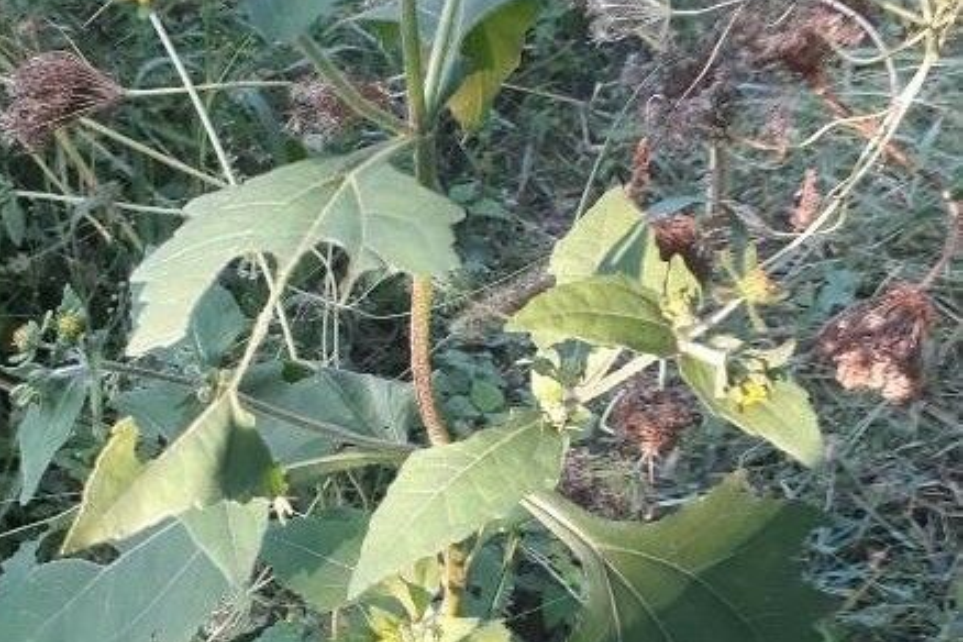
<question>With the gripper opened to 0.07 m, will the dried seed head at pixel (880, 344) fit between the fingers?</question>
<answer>Yes.</answer>
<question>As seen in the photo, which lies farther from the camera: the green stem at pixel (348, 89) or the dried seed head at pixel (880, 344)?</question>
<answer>The dried seed head.</answer>
